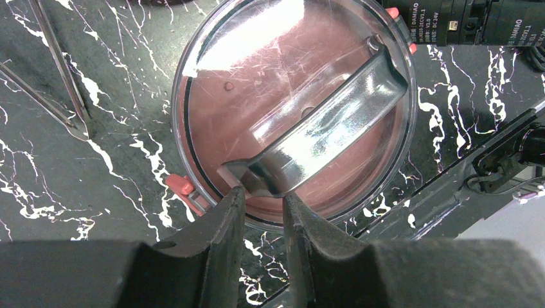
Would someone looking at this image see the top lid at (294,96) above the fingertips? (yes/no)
Yes.

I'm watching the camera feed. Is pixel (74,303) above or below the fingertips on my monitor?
Below.

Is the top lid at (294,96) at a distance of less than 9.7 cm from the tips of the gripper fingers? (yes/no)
Yes.

